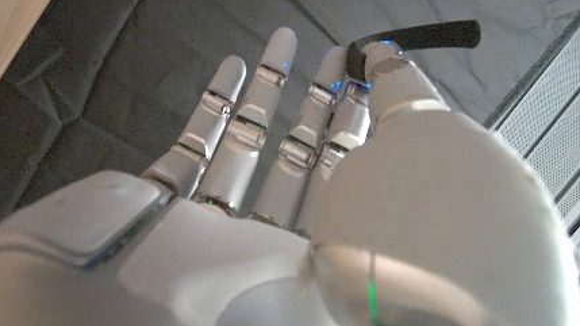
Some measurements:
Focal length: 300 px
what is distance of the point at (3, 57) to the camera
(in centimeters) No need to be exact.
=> About 38cm from the camera.
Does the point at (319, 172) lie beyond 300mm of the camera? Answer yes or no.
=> no
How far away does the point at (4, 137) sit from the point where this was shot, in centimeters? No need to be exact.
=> Its depth is about 47cm.
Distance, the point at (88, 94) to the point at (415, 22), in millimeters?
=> Just about 620mm.
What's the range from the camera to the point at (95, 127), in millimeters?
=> The camera is 505mm from the point at (95, 127).
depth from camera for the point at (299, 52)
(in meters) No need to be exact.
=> Close to 0.56m.
